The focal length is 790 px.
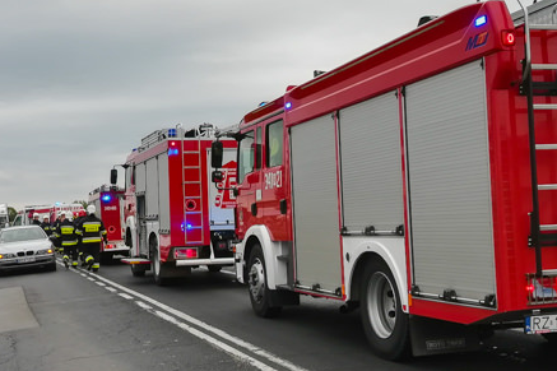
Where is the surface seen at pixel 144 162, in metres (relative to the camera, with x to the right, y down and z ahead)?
(-3.22, -0.55, 18.78)

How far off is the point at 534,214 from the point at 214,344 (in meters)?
4.82

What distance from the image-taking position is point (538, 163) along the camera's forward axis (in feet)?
20.2

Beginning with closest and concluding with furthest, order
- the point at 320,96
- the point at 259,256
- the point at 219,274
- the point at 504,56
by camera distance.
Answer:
1. the point at 504,56
2. the point at 320,96
3. the point at 259,256
4. the point at 219,274

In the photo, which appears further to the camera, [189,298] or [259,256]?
[189,298]

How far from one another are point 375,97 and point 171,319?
19.1 feet

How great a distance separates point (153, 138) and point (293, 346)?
10.1 metres

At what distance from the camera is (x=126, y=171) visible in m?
21.1

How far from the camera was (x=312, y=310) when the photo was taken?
12.5m

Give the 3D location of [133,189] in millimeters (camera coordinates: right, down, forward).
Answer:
(-3777, 101, 20297)

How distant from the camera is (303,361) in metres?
8.31

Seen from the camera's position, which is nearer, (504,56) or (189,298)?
(504,56)

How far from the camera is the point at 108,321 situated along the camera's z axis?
1234cm

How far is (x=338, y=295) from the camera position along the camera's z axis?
29.2 ft

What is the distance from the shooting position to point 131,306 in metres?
14.2

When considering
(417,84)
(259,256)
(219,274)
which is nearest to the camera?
(417,84)

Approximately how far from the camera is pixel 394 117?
7561 mm

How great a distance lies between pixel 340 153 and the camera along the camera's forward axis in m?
8.76

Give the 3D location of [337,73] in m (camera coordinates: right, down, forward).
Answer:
(0.64, -1.24, 8.78)

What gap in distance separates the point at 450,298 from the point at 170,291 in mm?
10899

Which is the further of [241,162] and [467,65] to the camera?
[241,162]

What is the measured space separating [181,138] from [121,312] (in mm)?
4588

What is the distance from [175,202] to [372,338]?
8.85 m
